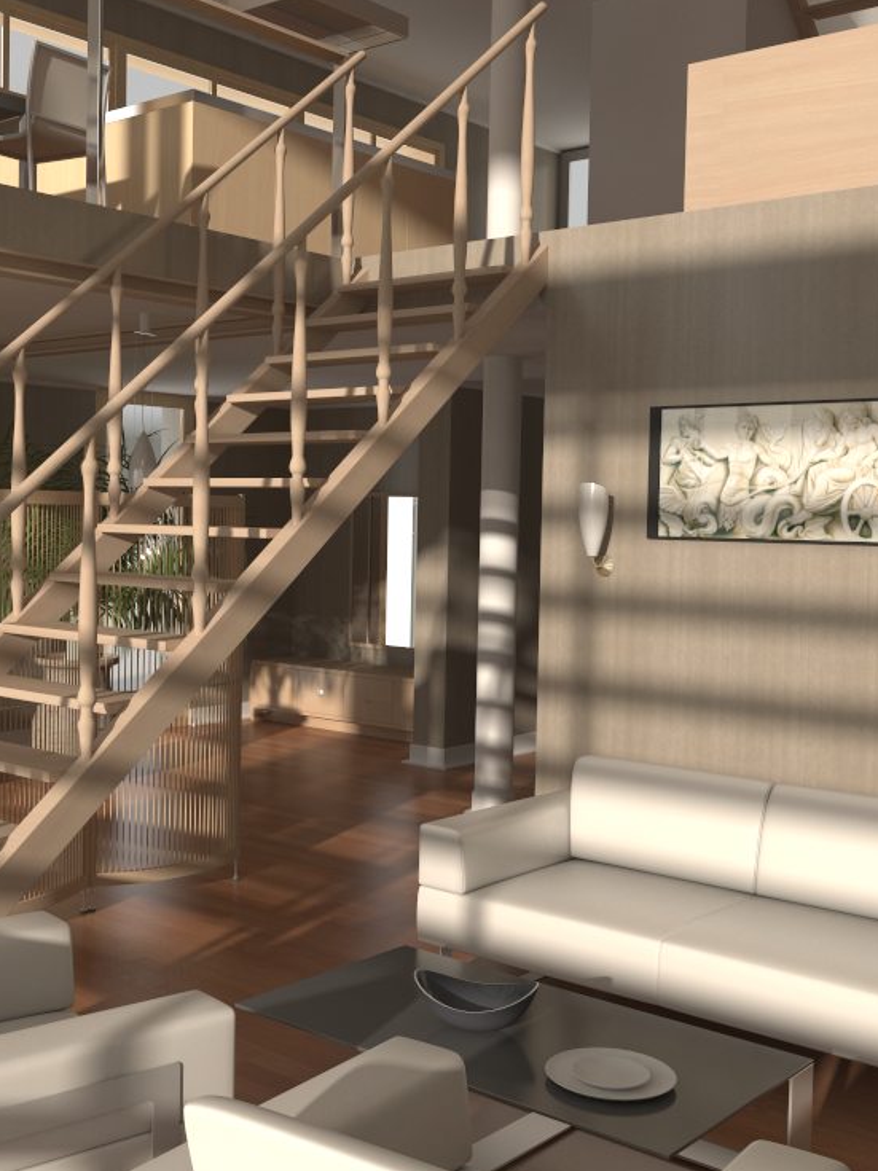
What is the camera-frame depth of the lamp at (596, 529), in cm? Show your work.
Edges: (595, 482), (599, 574)
Physical size across the view ≈ 34.9 cm
Size in pixels = sqrt((599 - 595)^2 + (574 - 482)^2) = 92 px
Focal length ≈ 1410 px
Depth = focal length * physical size / size in pixels = 1410 * 34.9 / 92 = 534.9 cm
